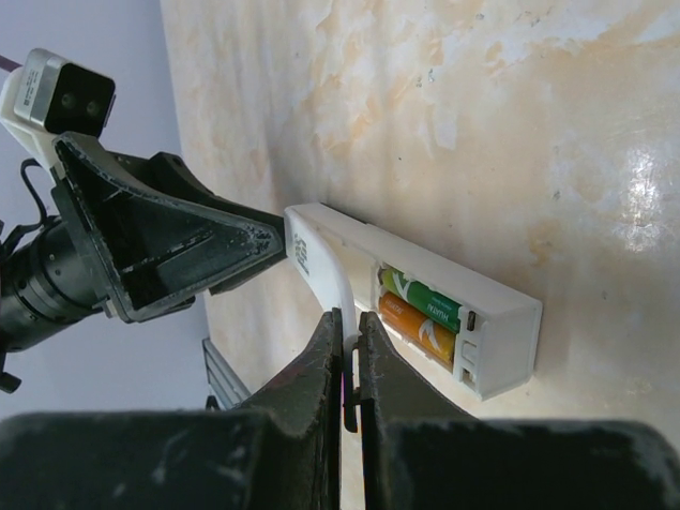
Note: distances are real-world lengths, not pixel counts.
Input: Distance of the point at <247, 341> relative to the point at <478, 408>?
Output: 347 millimetres.
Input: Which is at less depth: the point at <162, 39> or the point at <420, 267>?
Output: The point at <420, 267>.
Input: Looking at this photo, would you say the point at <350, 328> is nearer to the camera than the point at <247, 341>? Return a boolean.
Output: True
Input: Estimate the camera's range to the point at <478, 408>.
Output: 170 millimetres.
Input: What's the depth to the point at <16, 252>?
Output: 284 millimetres.
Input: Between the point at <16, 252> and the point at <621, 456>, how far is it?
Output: 329 millimetres.
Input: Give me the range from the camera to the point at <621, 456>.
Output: 31 millimetres.
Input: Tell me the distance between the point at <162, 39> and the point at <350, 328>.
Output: 668 millimetres.
